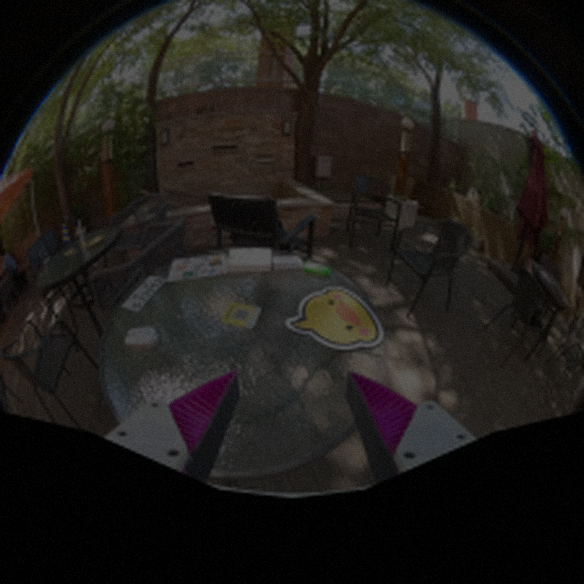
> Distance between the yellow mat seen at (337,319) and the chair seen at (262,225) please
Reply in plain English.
It's about 82.9 cm.
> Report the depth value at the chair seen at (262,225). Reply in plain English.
It's roughly 123.0 cm from the lens.
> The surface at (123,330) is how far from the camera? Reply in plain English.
Maybe 49.3 cm.
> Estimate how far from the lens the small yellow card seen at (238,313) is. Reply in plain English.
58.5 cm or so.
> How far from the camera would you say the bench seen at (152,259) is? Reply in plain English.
That's 88.1 cm.
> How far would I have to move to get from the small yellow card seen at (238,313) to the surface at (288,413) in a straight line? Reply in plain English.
The distance is about 29.7 cm.
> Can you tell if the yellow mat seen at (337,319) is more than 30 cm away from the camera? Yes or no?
yes
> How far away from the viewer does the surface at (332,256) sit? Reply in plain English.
Its depth is about 243.5 cm.
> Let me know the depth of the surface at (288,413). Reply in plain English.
The depth is 37.5 cm.
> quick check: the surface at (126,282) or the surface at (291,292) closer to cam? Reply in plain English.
The surface at (291,292) is nearer.
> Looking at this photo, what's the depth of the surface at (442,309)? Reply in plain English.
Approximately 178.6 cm.
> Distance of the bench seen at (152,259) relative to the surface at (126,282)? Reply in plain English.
Roughly 21.5 cm in a straight line.
